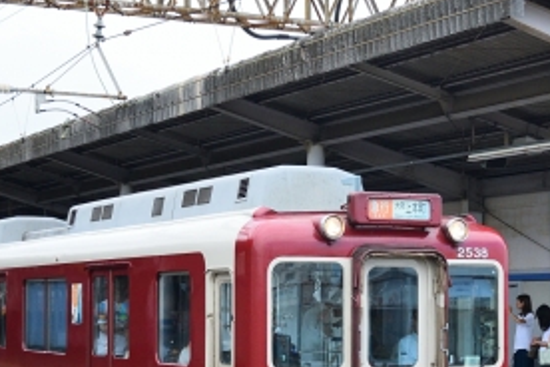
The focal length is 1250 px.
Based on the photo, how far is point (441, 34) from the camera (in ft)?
37.1

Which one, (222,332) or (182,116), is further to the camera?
(182,116)

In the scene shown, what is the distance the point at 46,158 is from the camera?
19.4 metres

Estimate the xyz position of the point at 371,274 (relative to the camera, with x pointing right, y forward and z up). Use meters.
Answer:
(0.67, 8.73, -0.63)

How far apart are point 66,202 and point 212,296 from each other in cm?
1502

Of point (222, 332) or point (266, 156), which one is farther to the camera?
point (266, 156)

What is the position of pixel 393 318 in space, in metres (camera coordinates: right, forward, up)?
(0.83, 8.80, -0.94)

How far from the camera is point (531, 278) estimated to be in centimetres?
1579

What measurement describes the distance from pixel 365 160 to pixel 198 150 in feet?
9.05

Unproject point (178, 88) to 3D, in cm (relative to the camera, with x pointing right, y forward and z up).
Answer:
(-120, 1552, 117)

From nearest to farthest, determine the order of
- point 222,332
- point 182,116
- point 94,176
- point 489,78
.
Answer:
1. point 222,332
2. point 489,78
3. point 182,116
4. point 94,176

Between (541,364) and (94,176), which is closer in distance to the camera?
(541,364)

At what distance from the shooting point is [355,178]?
990 centimetres

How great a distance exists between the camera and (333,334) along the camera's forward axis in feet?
28.0

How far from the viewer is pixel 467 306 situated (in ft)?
29.9

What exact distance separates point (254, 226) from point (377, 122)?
661 centimetres

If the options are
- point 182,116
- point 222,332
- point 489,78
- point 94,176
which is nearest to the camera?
point 222,332

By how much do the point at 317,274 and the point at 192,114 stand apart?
7.19 meters

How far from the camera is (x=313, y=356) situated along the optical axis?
8437mm

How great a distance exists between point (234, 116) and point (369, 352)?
22.7ft

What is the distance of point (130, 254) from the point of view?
32.3 feet

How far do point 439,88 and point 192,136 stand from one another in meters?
4.82

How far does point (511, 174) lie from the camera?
16020 millimetres
